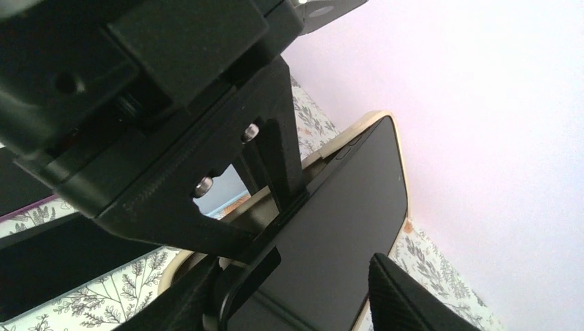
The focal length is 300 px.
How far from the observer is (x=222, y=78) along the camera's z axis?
0.07 meters

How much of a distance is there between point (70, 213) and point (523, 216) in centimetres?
55.5

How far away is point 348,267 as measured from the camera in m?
0.14

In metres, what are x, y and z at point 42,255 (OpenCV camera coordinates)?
(-0.224, 0.078, 0.261)

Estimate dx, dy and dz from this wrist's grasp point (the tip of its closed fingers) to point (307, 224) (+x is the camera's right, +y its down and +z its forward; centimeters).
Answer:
(0.3, -1.4, 1.2)

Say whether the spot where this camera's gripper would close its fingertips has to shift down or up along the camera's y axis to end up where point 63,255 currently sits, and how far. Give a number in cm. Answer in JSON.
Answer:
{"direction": "down", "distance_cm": 4.6}

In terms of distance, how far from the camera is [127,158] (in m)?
0.06

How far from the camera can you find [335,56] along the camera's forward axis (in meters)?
0.51

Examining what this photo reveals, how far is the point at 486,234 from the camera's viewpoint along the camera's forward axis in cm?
44.9

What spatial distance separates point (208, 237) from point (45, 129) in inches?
1.93

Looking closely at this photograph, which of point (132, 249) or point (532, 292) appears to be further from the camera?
point (532, 292)

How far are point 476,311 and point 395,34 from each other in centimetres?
45.5

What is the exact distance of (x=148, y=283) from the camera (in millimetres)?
293

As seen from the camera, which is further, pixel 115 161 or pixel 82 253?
pixel 82 253

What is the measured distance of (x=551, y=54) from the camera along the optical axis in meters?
0.33

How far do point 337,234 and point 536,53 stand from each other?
14.51 inches

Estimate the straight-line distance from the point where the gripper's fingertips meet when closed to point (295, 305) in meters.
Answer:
0.01

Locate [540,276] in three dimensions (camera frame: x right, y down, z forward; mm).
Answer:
(356, 155, 421)

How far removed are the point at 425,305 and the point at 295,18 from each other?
73 mm

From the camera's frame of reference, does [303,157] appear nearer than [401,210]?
No

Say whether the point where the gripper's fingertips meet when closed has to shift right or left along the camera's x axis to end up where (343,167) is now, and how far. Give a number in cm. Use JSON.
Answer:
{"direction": "right", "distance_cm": 2.0}

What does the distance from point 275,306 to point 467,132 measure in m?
0.42

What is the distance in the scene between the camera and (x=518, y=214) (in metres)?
0.41

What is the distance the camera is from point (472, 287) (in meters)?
0.50

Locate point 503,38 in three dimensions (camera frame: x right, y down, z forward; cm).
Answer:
(25.1, -15.4, 35.0)

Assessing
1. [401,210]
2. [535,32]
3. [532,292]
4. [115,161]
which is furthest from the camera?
[532,292]

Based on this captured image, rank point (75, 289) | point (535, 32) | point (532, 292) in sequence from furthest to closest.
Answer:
1. point (532, 292)
2. point (535, 32)
3. point (75, 289)
